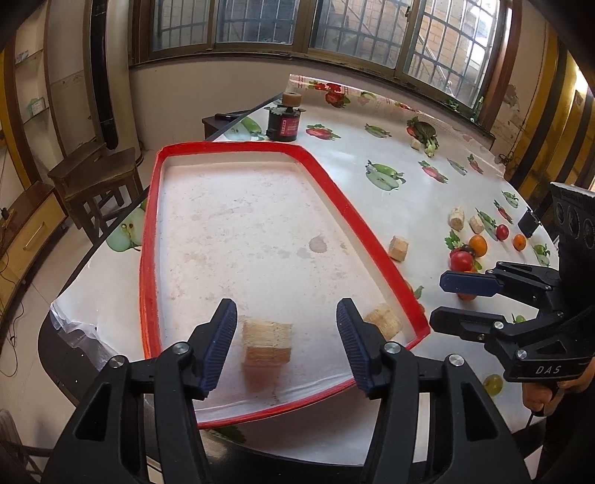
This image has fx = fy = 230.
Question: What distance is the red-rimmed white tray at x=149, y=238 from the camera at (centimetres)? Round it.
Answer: 17

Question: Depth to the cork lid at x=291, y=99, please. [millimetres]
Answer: 340

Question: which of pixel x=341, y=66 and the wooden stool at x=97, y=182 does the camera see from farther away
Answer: pixel x=341, y=66

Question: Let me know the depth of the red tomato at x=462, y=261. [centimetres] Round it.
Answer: 22

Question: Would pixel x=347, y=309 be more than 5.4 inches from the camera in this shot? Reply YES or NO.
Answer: NO

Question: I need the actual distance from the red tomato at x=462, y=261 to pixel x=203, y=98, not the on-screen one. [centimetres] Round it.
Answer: 176

